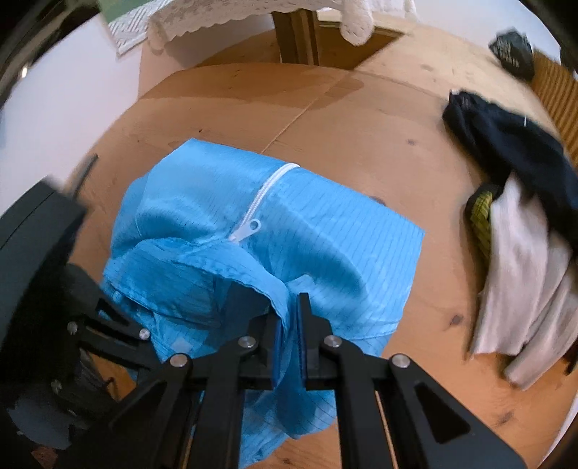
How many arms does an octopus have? An octopus has eight arms.
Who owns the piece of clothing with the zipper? The photo can't show who owns it.
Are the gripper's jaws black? Yes, they are.
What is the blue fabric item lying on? A brown wooden surface.
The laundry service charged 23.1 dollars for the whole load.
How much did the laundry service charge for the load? It charged 23.1 dollars.
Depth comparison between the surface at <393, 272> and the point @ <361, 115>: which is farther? point @ <361, 115>
